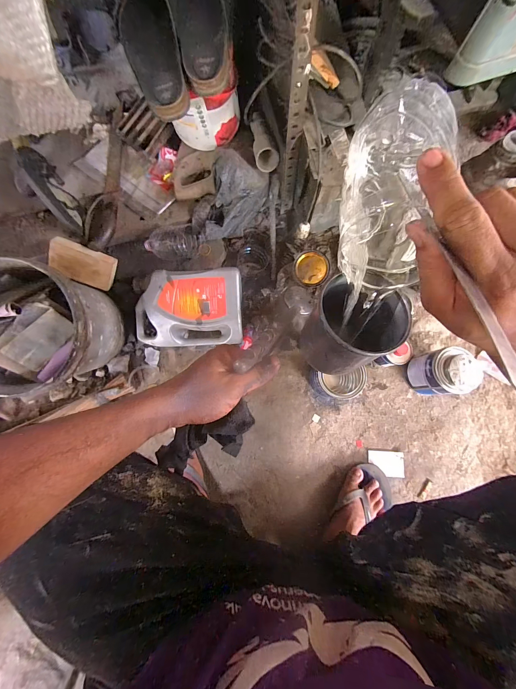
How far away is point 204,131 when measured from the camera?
0.611 metres

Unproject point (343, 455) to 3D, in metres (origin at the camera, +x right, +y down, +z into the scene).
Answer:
(0.224, 0.286, 0.683)

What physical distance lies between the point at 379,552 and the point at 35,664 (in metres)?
0.839

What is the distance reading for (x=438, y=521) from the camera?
0.317 metres

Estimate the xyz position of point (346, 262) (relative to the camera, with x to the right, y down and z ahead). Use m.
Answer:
(0.078, -0.072, 0.228)

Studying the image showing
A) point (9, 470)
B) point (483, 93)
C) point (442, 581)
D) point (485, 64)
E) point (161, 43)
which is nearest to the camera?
point (9, 470)

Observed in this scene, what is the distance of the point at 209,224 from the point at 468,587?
76.8cm

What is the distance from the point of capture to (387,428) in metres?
0.690

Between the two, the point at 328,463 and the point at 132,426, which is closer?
the point at 132,426

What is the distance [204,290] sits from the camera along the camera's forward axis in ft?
2.194

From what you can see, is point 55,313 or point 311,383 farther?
point 311,383

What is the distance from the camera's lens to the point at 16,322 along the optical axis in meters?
0.500

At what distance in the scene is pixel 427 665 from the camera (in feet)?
0.863

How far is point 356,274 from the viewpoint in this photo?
0.227 metres

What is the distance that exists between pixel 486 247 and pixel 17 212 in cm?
102.5

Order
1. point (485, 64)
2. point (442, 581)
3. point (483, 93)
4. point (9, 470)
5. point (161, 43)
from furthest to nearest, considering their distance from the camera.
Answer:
point (483, 93) → point (161, 43) → point (485, 64) → point (442, 581) → point (9, 470)

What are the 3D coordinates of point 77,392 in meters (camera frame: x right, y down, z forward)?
(-0.508, 0.135, 0.772)

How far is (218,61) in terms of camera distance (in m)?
0.474

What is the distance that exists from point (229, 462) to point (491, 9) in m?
0.862

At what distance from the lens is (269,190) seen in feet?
2.275

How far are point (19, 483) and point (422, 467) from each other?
778mm

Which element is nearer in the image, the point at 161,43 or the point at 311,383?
the point at 161,43

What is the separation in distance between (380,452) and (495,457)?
1.001ft
